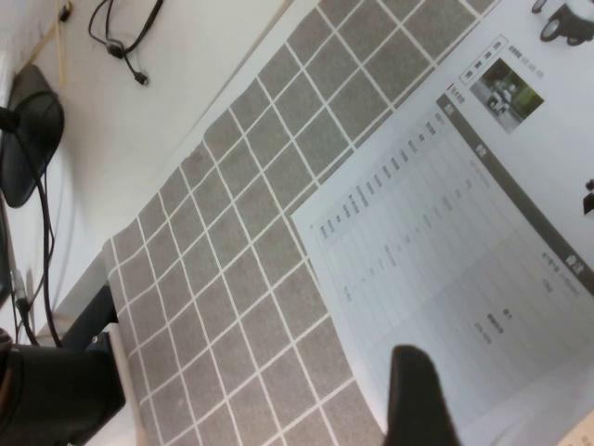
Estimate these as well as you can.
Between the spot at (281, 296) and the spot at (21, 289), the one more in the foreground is the spot at (281, 296).
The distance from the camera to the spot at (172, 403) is 18.8 inches.
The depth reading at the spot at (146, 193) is 22.8 inches.
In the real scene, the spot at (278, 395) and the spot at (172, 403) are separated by 4.7 inches, point to point.
